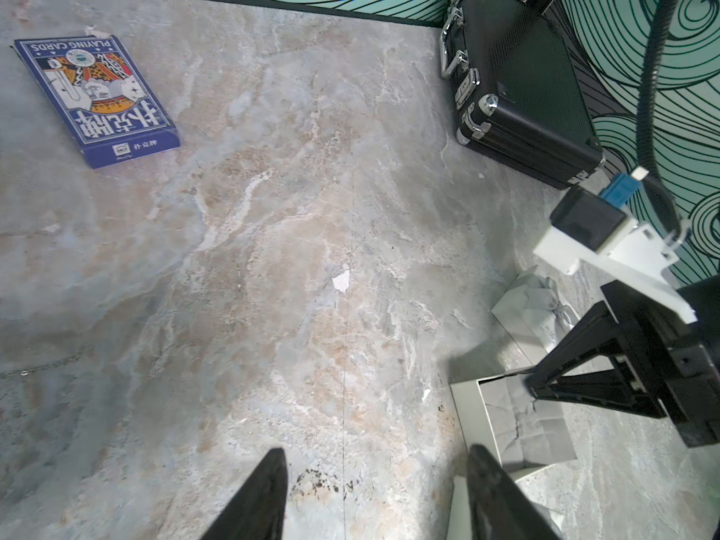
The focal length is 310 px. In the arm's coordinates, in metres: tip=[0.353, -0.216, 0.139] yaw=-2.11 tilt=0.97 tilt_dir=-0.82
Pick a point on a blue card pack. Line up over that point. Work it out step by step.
Blue card pack: at (108, 108)
Spot straight below the gripper: (301, 446)
Error right in the image ~ -0.158 m
Error up in the image ~ 0.200 m
Image right, in the arm's axes = (cos(yaw), sin(yaw)) = (cos(-2.11), sin(-2.11)) = (-0.513, -0.858)
Image up, in the arm's axes = (-sin(yaw), cos(yaw)) = (0.858, -0.513)
Move = error right * image right + error up * image up = -0.158 * (-0.513, -0.858) + 0.200 * (0.858, -0.513) = (0.253, 0.033) m
New position = tip + move = (0.353, -0.216) + (0.253, 0.033) = (0.606, -0.183) m
Distance to move = sqrt(0.253**2 + 0.033**2) = 0.255 m
Already lined up (within 0.02 m)? 0.255 >= 0.02, so no
